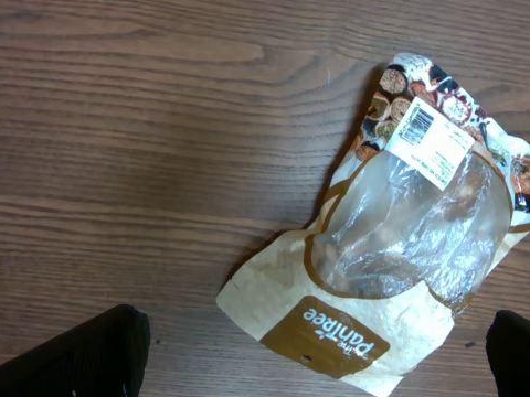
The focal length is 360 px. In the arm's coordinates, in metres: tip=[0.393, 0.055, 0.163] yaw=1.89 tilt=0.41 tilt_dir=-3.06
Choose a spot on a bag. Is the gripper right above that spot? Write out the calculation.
Bag: pixel (349, 296)
Where the gripper would land: (290, 233)
Error right in the image ~ 0.035 m
Error up in the image ~ -0.032 m
Image right, in the arm's axes = (cos(yaw), sin(yaw)) = (cos(1.89), sin(1.89)) = (-0.314, 0.949)
Image up, in the arm's axes = (-sin(yaw), cos(yaw)) = (-0.949, -0.314)
Move = error right * image right + error up * image up = 0.035 * (-0.314, 0.949) + (-0.032) * (-0.949, -0.314) = (0.019, 0.043) m
Goal = tip + move = (0.393, 0.055) + (0.019, 0.043) = (0.412, 0.098) m
Length of the move = sqrt(0.019**2 + 0.043**2) = 0.047 m
Lined up (within 0.02 m)? 0.047 >= 0.02, so no
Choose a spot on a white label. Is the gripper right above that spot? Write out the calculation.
White label: pixel (430, 142)
Where the gripper would land: (290, 233)
Error right in the image ~ 0.082 m
Error up in the image ~ 0.061 m
Image right, in the arm's axes = (cos(yaw), sin(yaw)) = (cos(1.89), sin(1.89)) = (-0.314, 0.949)
Image up, in the arm's axes = (-sin(yaw), cos(yaw)) = (-0.949, -0.314)
Move = error right * image right + error up * image up = 0.082 * (-0.314, 0.949) + 0.061 * (-0.949, -0.314) = (-0.084, 0.059) m
Goal = tip + move = (0.393, 0.055) + (-0.084, 0.059) = (0.309, 0.114) m
Length of the move = sqrt((-0.084)**2 + 0.059**2) = 0.103 m
Lined up (within 0.02 m)? 0.103 >= 0.02, so no
